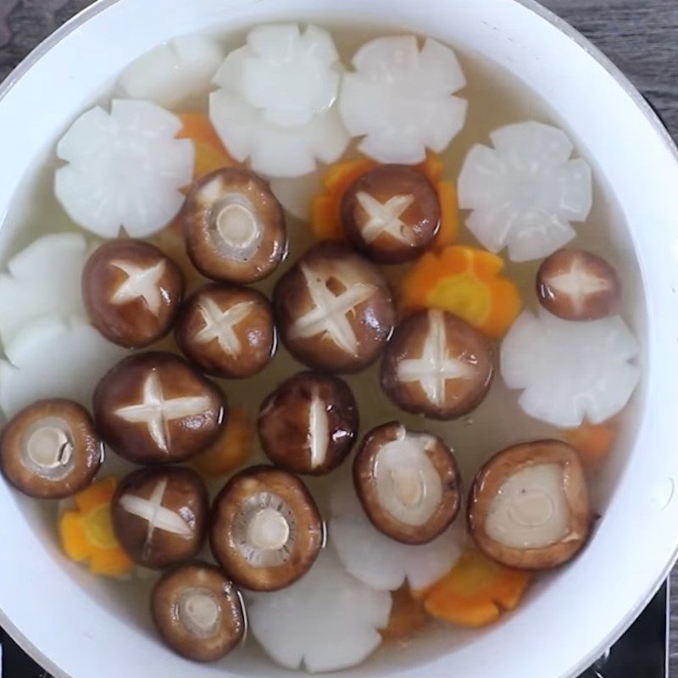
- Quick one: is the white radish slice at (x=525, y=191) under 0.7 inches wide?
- no
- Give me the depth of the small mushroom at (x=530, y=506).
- roughly 16.9 inches
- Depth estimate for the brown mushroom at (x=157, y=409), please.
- roughly 16.7 inches
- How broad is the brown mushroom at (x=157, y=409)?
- roughly 1.7 inches
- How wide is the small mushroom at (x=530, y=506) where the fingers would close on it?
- roughly 1.6 inches
